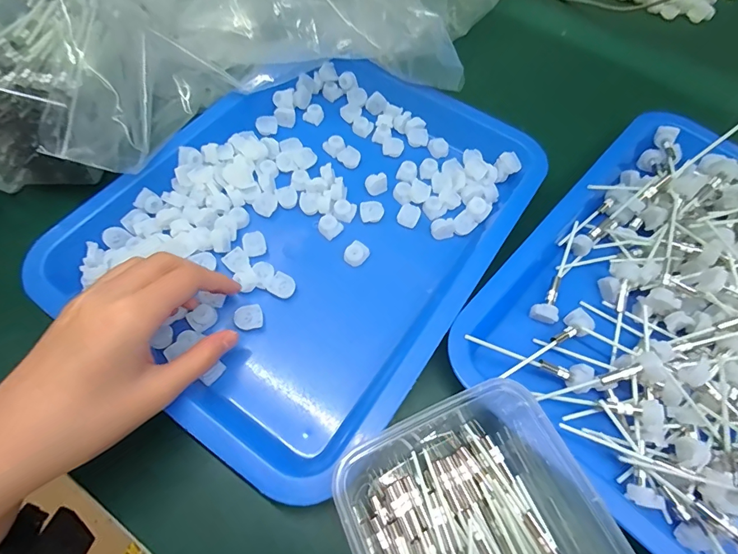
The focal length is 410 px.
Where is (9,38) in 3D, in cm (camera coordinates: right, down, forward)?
(-24.4, -16.2, 27.9)

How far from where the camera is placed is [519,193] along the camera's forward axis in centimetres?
32.2

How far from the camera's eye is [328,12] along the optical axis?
0.339 meters

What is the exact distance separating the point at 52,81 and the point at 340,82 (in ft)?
0.747

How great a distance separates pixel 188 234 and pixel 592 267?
312 mm

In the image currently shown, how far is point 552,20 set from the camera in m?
0.482

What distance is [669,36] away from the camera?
19.52 inches

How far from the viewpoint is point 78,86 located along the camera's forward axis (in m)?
0.283

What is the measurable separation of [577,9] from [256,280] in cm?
51.0

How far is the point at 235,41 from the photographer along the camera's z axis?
392 millimetres

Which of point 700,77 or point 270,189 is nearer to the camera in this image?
point 270,189

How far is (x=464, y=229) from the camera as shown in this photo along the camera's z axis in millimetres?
332

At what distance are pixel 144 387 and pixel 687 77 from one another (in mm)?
640

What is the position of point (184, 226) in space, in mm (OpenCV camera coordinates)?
(-139, -38, 309)

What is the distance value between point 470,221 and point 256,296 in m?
0.177

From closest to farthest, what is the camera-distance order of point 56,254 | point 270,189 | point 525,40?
point 56,254 → point 270,189 → point 525,40

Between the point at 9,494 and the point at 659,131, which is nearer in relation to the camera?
the point at 9,494

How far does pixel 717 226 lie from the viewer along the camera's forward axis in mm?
302

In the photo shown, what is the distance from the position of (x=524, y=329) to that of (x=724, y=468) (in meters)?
0.130

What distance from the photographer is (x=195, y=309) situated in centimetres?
28.6

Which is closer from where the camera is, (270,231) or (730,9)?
(270,231)

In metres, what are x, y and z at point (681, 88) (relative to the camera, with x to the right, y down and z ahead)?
(0.371, -0.223, 0.489)

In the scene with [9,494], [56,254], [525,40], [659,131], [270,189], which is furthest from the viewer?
[525,40]
